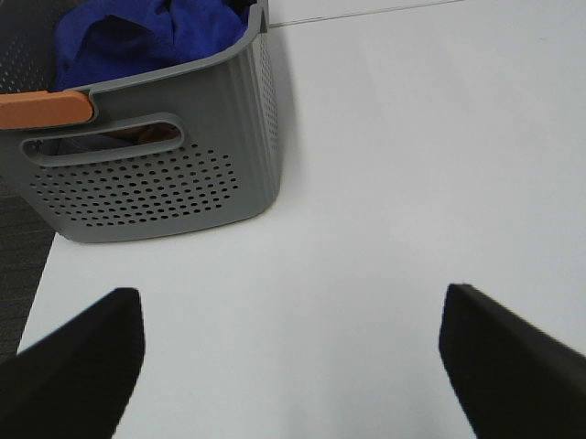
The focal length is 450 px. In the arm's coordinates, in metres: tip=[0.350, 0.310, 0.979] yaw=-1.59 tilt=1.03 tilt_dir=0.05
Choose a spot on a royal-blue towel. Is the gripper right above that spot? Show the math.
Royal-blue towel: pixel (138, 37)
Spot straight below the gripper: below the image
Gap right in the image ≈ -0.173 m
Gap up in the image ≈ 0.378 m
Image right, in the arm's axes = (cos(yaw), sin(yaw)) = (cos(-1.59), sin(-1.59)) = (-0.019, -1.000)
Image up, in the arm's axes = (-sin(yaw), cos(yaw)) = (1.000, -0.019)
Move = gap right × image right + gap up × image up = -0.173 × (-0.019, -1.000) + 0.378 × (1.000, -0.019) = (0.381, 0.166) m
New position = tip + move = (0.350, 0.310) + (0.381, 0.166) = (0.731, 0.476) m
Distance to move = √(0.381² + 0.166²) = 0.416 m
Lined up (within 0.02 m)? 0.416 ≥ 0.02, so no
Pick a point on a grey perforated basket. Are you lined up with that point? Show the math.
Grey perforated basket: pixel (155, 174)
Spot straight below the gripper: below the image
Gap right in the image ≈ -0.129 m
Gap up in the image ≈ 0.201 m
Image right, in the arm's axes = (cos(yaw), sin(yaw)) = (cos(-1.59), sin(-1.59)) = (-0.019, -1.000)
Image up, in the arm's axes = (-sin(yaw), cos(yaw)) = (1.000, -0.019)
Move = gap right × image right + gap up × image up = -0.129 × (-0.019, -1.000) + 0.201 × (1.000, -0.019) = (0.203, 0.125) m
New position = tip + move = (0.350, 0.310) + (0.203, 0.125) = (0.553, 0.435) m
Distance to move = √(0.203² + 0.125²) = 0.238 m
Lined up (within 0.02 m)? 0.238 ≥ 0.02, so no
